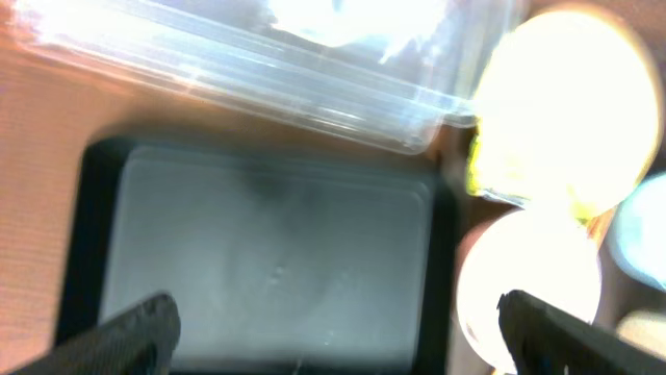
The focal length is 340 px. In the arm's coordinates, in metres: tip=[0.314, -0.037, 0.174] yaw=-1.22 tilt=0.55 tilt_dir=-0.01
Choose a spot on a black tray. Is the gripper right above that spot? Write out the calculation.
Black tray: at (295, 245)
Spot straight below the gripper: (284, 242)
Error right in the image ≈ 0.008 m
Error up in the image ≈ -0.003 m
Image right, in the arm's axes = (cos(yaw), sin(yaw)) = (cos(-1.22), sin(-1.22)) = (0.344, -0.939)
Image up, in the arm's axes = (-sin(yaw), cos(yaw)) = (0.939, 0.344)
Move = error right × image right + error up × image up = 0.008 × (0.344, -0.939) + (-0.003) × (0.939, 0.344) = (0.000, -0.009) m
Goal = tip + move = (0.314, -0.037) + (0.000, -0.009) = (0.314, -0.046) m
Distance to move = √(0.000² + (-0.009)²) = 0.009 m
Lined up (within 0.02 m)? 0.009 < 0.02, so yes
